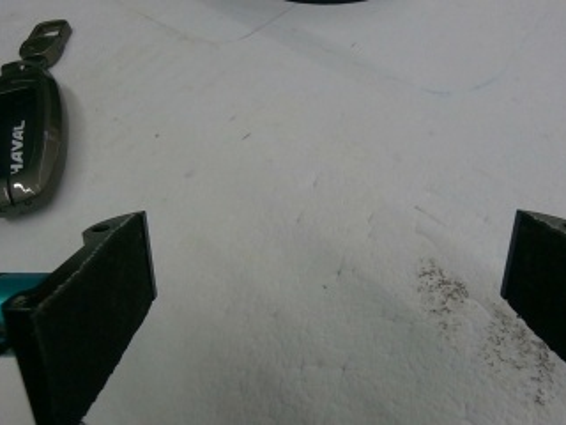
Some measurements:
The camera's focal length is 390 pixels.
Comparing how far the point at (x=450, y=153) and the point at (x=538, y=55) are from the camera, the farther is the point at (x=538, y=55).
Comparing how far the point at (x=485, y=105) and the point at (x=409, y=342) are from the camera, the farther is the point at (x=485, y=105).
Comparing how far the point at (x=329, y=303) and the point at (x=250, y=153) are from the camera, the farther is the point at (x=250, y=153).
Looking through the camera, the point at (x=313, y=307) is about 13.6 centimetres away.
The point at (x=313, y=307) lies at a distance from the point at (x=485, y=105) of about 13.0 centimetres.
The direct distance between the point at (x=329, y=303) and the point at (x=250, y=153) works out to 7.9 centimetres.
